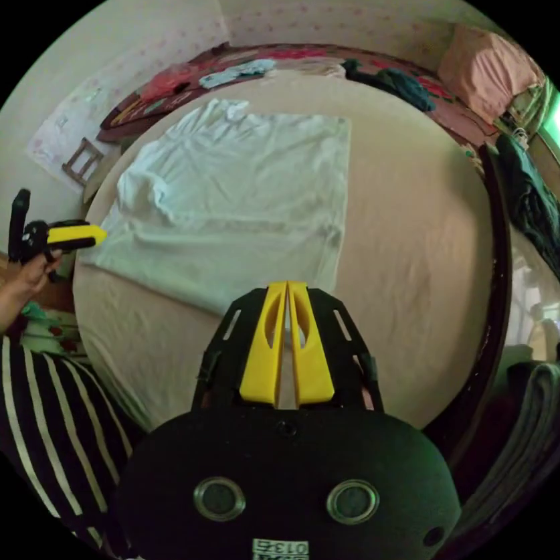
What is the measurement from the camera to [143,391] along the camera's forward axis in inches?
9.38

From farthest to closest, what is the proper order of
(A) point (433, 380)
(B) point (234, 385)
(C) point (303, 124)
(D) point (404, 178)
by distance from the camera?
(C) point (303, 124) → (D) point (404, 178) → (A) point (433, 380) → (B) point (234, 385)

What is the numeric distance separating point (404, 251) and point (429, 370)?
0.175 m

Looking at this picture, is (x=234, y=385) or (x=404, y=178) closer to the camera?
(x=234, y=385)

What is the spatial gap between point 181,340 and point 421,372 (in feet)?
1.137

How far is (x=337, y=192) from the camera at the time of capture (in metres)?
0.273

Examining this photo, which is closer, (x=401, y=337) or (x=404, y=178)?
(x=401, y=337)

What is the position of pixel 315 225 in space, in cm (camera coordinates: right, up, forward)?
(5.1, 7.8, 26.2)

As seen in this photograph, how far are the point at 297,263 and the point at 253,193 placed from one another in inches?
5.77

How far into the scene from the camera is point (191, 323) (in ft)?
0.836

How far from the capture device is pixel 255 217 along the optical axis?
279 mm

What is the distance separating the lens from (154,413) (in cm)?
22.7

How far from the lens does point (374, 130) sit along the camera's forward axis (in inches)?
12.26

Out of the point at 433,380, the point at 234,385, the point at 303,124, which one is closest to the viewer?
the point at 234,385

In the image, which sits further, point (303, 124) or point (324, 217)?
point (303, 124)

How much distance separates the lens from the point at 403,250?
0.237 m

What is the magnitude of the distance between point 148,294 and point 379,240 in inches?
15.04

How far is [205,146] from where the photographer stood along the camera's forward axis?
36.0 centimetres

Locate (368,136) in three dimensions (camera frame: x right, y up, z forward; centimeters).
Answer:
(18.8, 30.9, 30.7)

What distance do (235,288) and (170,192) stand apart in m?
0.271

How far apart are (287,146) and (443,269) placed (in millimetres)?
356

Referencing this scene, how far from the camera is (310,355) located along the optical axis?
7.1cm

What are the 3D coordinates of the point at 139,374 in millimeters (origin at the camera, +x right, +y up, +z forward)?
(-244, -160, 247)
